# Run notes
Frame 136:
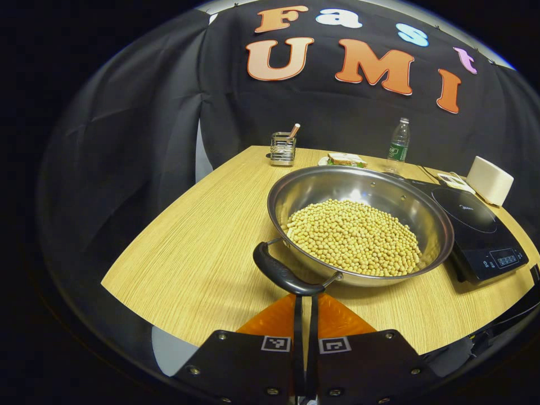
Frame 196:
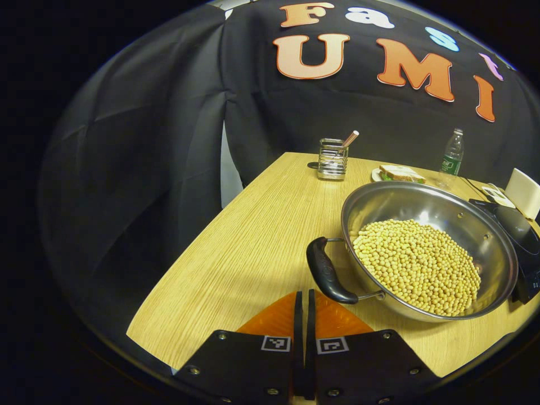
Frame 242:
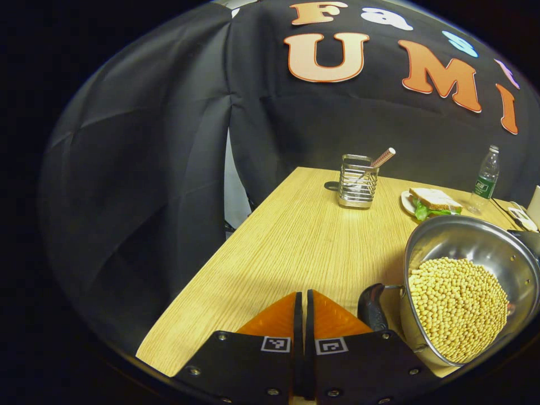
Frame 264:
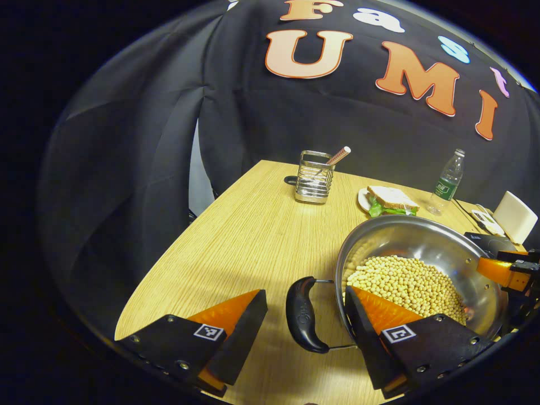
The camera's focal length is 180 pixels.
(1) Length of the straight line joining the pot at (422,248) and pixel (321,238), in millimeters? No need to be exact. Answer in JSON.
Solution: {"answer_mm": 179}
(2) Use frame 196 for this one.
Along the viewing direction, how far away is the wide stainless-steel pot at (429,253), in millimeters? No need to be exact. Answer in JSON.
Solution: {"answer_mm": 181}
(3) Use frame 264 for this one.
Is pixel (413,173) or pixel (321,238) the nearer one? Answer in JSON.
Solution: {"answer": "pixel (321,238)"}
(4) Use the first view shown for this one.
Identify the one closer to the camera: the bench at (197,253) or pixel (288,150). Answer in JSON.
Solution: {"answer": "bench at (197,253)"}
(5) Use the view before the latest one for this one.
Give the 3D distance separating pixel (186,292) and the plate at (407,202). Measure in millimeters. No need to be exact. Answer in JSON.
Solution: {"answer_mm": 469}
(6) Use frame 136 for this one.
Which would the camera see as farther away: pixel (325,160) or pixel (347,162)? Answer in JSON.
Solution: {"answer": "pixel (325,160)"}
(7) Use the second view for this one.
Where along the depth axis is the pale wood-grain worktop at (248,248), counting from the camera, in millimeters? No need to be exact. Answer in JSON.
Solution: {"answer_mm": 259}
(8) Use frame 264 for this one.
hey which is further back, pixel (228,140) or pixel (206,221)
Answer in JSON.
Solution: {"answer": "pixel (228,140)"}
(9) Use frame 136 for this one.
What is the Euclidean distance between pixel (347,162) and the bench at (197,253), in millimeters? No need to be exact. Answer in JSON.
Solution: {"answer_mm": 461}
